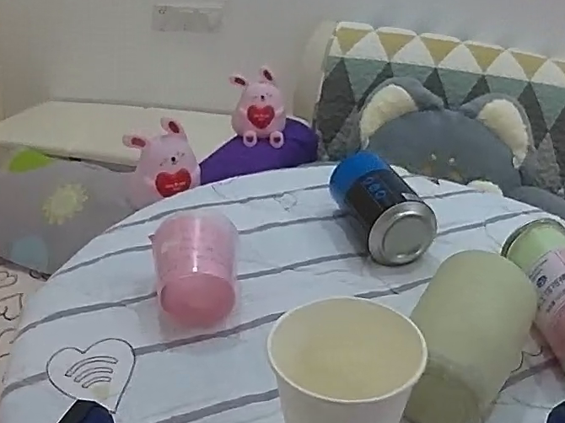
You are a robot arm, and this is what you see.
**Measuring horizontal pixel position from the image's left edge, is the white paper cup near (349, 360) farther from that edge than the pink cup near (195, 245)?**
yes

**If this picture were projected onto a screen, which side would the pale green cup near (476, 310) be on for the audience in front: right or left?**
right

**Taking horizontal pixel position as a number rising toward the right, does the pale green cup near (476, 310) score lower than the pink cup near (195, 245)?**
no

